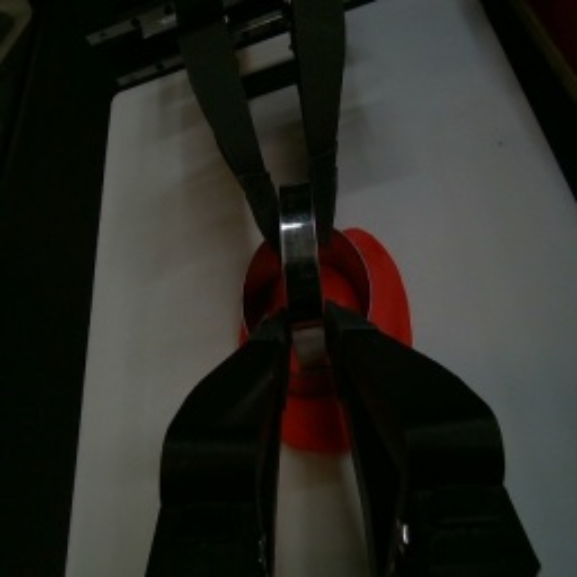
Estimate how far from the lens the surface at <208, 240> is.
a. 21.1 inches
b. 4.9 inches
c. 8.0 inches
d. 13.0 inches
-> c
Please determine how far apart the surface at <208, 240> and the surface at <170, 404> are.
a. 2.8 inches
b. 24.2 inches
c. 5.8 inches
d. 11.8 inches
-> a
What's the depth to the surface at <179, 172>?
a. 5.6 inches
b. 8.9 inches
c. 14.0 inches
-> b
